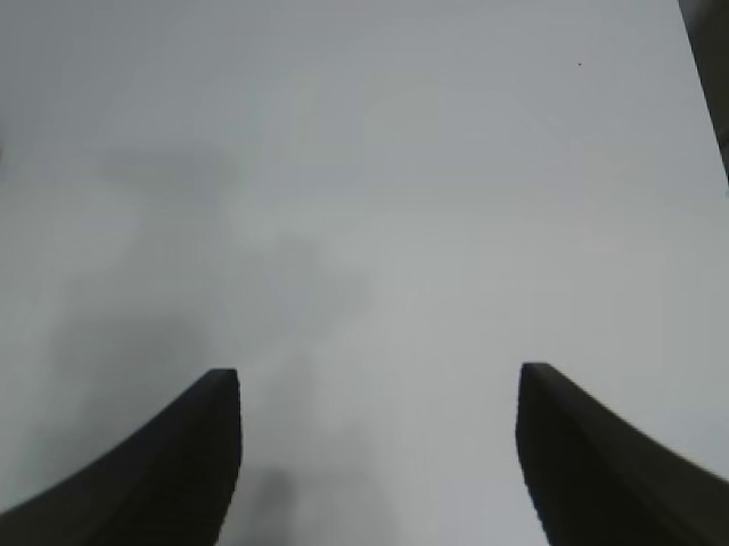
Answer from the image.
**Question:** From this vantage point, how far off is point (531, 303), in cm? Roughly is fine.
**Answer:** 36 centimeters

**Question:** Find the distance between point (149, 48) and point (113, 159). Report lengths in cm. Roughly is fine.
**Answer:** 11 centimeters

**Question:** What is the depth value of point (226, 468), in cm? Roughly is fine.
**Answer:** 11 centimeters

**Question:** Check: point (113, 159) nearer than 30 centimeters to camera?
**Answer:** no

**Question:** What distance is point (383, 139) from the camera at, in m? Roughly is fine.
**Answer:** 0.42 meters

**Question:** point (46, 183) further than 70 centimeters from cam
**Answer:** no

